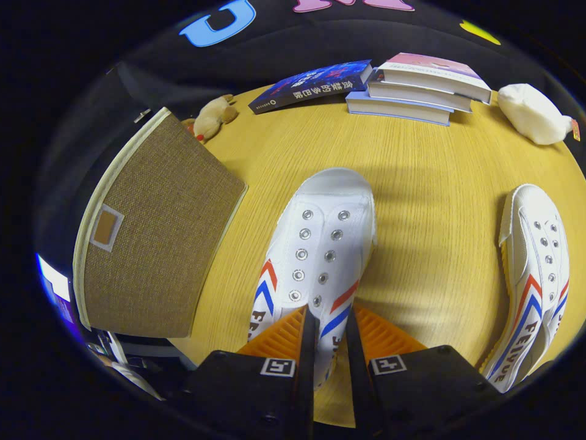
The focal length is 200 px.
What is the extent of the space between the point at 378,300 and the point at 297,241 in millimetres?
91

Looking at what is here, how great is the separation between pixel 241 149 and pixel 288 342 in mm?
356

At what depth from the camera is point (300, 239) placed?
0.142m

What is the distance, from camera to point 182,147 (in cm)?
17.9

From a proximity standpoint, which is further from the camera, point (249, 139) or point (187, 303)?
point (249, 139)

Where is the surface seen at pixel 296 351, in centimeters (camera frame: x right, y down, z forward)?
(-0.2, 7.3, 7.8)

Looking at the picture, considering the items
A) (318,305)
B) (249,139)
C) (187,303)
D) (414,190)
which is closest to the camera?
(318,305)

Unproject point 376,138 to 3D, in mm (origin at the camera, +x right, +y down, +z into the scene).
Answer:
(110, -131, 237)

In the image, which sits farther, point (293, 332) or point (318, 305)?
point (318, 305)

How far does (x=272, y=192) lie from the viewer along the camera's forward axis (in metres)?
0.258

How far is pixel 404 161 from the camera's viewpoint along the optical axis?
0.203m

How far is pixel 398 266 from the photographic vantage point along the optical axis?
153mm

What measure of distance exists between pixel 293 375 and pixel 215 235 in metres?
0.222

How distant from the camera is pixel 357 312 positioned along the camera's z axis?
116 mm

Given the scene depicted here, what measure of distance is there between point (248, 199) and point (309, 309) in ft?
0.626

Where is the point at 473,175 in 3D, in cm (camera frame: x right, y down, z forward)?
(20.3, -6.5, 15.5)

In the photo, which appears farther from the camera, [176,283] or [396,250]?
[176,283]

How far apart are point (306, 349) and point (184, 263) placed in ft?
0.616

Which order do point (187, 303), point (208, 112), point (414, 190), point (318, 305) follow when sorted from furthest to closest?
point (208, 112) → point (187, 303) → point (414, 190) → point (318, 305)

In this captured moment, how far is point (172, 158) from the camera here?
173 millimetres

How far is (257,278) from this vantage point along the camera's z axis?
0.675ft

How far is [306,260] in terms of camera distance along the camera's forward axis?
5.35 inches

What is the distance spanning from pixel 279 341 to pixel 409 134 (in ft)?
0.984
